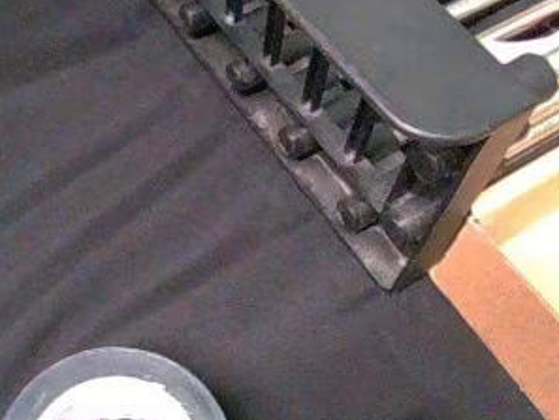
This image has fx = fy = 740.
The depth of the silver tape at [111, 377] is 18.3 centimetres.
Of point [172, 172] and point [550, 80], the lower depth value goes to point [550, 80].
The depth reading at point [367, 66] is 16.2 centimetres.
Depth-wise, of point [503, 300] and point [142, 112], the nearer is point [503, 300].
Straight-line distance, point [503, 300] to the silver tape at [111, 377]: 10.8 centimetres.
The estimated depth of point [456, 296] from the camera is 22.9 centimetres.
